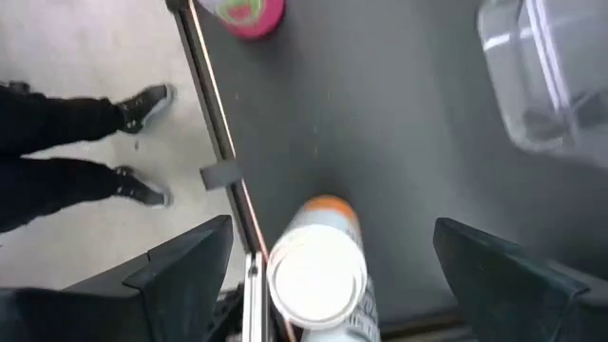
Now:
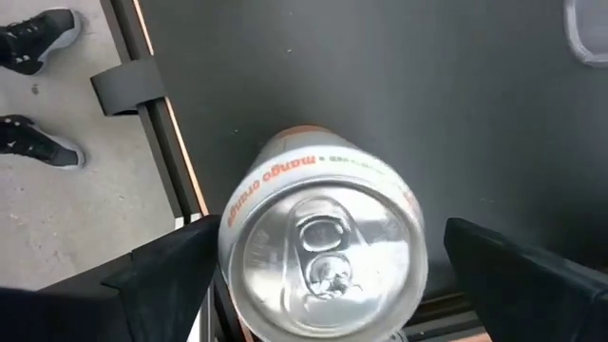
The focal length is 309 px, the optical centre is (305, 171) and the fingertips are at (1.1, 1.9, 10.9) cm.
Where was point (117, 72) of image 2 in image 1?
[215, 168]
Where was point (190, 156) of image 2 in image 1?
[255, 212]
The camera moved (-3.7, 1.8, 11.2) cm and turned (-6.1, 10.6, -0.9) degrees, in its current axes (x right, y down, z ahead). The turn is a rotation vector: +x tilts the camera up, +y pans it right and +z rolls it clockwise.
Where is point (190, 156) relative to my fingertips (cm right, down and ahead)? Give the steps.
Same point in image 1: (255, 212)
Lens distortion: small
Corrected for the turn = (255, 212) rotated by (6.1, -10.6, 0.9) degrees = (194, 179)
Shift in y = 179 - 156 = 23 px
Pixels from centre = 179 - 171 = 8 px
Depth = (focal length * move down - pixels from centre * move ahead) / shift = (309 * 1.8 - 8 * 11.2) / 23 = (556.2 - 89.6) / 23 = 466.6 / 23 = 20.3 cm
Right of the camera = (x - centre x) * depth / focal length = (190 - 305) * 20.3 / 309 = -7.6 cm
Down from the camera = (y - centre y) * depth / focal length = (156 - 171) * 20.3 / 309 = -1.0 cm
Offset = (right, down, depth) - fingertips = (-7.6, -1.0, 20.3) - (1.1, 1.9, 10.9) = (-8.7, -2.9, 9.4) cm
Between the fingers? no
